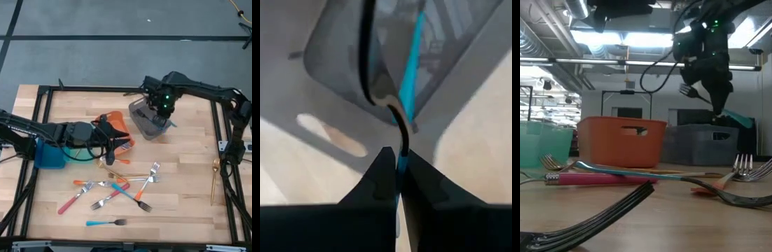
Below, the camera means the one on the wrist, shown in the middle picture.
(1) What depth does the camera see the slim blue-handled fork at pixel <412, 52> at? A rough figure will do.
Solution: Around 0.20m
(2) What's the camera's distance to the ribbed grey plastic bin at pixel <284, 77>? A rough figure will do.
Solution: Around 0.21m
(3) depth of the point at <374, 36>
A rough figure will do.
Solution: Around 0.19m
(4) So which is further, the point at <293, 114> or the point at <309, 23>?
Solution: The point at <293, 114>
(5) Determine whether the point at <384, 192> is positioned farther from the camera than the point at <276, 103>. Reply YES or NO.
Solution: NO
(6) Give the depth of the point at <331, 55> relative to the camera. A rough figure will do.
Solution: Around 0.20m
